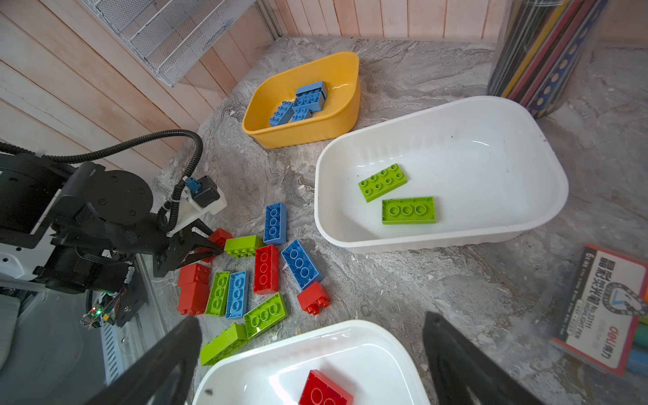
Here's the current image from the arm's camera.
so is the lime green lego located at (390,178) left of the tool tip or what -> nope
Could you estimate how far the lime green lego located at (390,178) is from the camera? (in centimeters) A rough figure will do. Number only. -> 33
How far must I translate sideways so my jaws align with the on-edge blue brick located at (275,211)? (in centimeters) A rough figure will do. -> 5 to the left
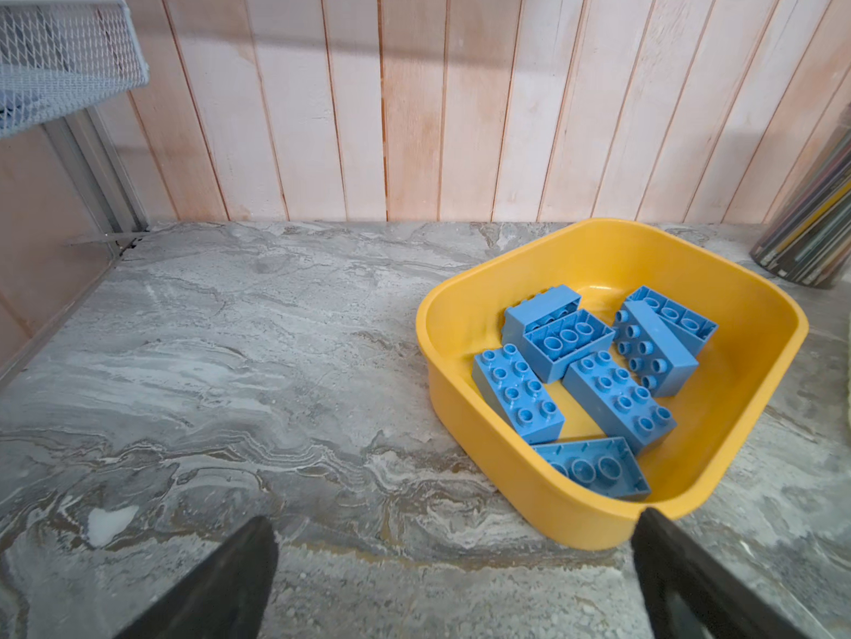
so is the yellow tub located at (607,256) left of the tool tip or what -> nope
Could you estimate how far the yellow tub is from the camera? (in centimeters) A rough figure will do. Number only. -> 33
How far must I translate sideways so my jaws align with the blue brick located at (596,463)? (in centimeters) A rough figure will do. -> 8 to the right
